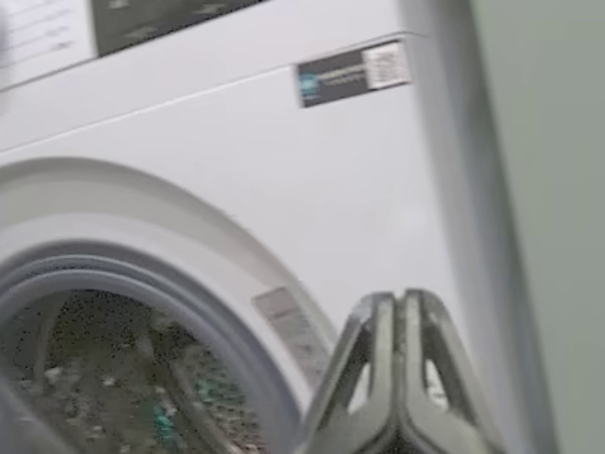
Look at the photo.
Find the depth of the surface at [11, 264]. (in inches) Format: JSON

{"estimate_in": 22.3}

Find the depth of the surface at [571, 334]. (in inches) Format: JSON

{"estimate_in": 16.0}

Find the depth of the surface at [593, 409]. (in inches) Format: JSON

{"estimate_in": 16.1}

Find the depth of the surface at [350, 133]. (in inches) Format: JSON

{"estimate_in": 16.8}

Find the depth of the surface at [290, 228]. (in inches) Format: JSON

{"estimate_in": 17.9}

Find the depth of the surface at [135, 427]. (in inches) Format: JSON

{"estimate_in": 23.0}

